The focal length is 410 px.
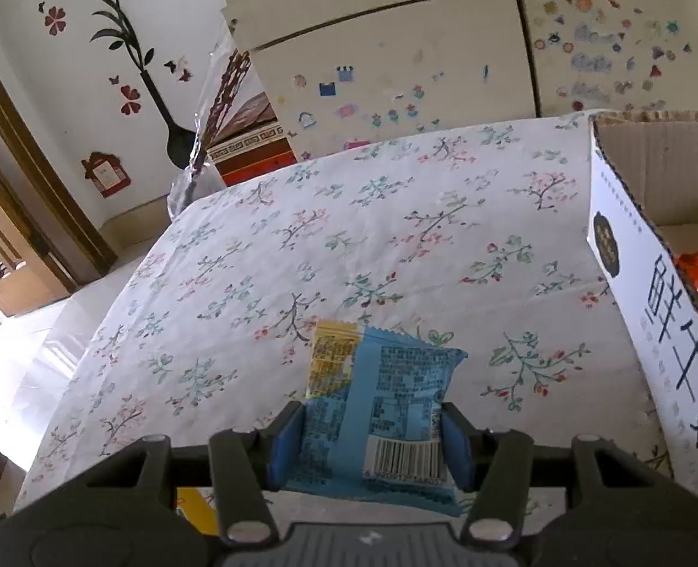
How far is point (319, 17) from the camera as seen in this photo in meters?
0.327

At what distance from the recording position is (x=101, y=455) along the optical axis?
0.233 metres

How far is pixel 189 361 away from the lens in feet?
0.884

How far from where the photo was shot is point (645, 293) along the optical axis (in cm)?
14.1

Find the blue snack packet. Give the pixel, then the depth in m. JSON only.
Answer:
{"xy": [380, 412], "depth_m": 0.133}

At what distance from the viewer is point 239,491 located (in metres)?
0.066

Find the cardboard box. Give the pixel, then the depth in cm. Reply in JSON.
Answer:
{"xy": [644, 296], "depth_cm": 14.1}

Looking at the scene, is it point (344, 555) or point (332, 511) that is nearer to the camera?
point (344, 555)

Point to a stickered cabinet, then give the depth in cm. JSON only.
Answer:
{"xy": [402, 54], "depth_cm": 34.1}

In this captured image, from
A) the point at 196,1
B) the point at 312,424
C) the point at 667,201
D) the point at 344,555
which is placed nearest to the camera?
the point at 344,555

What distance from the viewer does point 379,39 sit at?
33.4 centimetres

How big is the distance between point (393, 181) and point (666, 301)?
258 mm

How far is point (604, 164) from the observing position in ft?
0.546

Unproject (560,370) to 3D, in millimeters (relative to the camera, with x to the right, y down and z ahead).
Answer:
(99, 39, 171)

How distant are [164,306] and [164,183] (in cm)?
88.5

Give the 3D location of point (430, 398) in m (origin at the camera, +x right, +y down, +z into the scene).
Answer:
(0.028, 0.039, 0.134)

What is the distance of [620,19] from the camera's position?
0.259 metres

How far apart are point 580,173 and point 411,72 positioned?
18.2 centimetres

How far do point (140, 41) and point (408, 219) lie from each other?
919mm
